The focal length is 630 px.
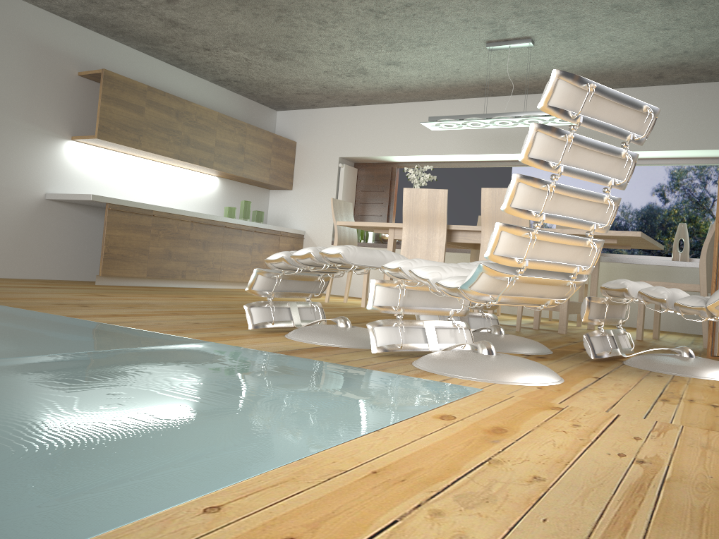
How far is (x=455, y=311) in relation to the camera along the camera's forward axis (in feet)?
8.86

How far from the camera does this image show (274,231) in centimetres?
775

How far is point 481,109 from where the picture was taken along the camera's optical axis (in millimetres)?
7168

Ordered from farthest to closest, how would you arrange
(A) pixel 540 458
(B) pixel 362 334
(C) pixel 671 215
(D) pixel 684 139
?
(C) pixel 671 215 → (D) pixel 684 139 → (B) pixel 362 334 → (A) pixel 540 458

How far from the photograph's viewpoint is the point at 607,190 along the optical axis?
6.93 ft

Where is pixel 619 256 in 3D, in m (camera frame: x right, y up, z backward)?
(2.81, 0.14, -6.74)

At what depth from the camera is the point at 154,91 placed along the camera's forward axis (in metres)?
6.30

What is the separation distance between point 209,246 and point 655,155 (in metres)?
4.80

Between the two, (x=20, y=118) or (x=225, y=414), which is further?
(x=20, y=118)

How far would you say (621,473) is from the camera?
3.79 ft

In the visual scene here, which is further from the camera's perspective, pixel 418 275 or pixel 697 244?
pixel 697 244

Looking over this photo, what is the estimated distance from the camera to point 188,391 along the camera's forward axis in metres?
1.53

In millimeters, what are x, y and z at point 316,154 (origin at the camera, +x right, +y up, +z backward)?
(-573, 1535, -8277)

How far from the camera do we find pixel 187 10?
5357 millimetres

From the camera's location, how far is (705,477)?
1171mm

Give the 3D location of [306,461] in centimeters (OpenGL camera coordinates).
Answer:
(-9, -32, -107)

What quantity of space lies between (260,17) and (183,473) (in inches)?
201

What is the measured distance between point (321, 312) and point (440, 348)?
91 centimetres

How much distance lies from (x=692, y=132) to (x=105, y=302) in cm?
553

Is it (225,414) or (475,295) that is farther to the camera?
(475,295)

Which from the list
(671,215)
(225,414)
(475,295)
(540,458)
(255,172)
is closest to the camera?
(540,458)

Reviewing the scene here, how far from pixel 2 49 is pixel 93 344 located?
4406 mm

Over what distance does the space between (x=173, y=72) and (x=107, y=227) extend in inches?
89.9
